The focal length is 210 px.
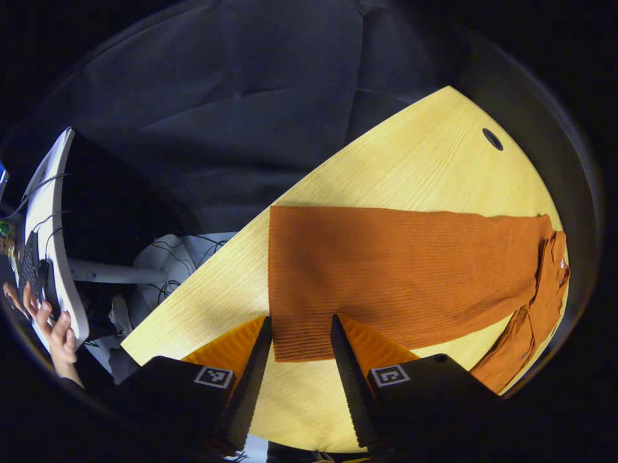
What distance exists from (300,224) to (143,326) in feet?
0.626

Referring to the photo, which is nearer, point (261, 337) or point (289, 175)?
point (261, 337)

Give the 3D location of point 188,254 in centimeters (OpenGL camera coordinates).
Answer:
(-64.9, -14.2, -97.5)

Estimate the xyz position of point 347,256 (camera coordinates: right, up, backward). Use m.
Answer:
(0.028, -0.021, -0.149)

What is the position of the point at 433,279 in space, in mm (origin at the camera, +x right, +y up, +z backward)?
(105, -45, -146)

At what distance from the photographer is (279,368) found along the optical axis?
0.126m

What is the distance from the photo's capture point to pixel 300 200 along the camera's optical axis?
0.161m

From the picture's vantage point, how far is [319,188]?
0.165 meters

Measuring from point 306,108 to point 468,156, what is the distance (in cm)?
43.8

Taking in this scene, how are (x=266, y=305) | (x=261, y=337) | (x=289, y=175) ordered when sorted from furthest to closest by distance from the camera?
(x=289, y=175)
(x=266, y=305)
(x=261, y=337)

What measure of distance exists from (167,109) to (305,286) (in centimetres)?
52.4

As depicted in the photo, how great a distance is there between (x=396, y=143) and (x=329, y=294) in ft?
0.582

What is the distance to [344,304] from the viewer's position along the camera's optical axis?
139 mm

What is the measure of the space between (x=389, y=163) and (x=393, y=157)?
10mm

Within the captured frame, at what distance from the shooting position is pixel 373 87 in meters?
0.404

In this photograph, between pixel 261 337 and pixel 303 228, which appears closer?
pixel 261 337

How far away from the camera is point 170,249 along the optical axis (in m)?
0.934

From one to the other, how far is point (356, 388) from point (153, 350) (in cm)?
19.2

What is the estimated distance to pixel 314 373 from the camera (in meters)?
0.127

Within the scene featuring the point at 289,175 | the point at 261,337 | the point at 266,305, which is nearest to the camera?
the point at 261,337

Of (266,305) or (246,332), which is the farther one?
(266,305)

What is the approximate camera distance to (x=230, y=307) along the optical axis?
0.456 ft
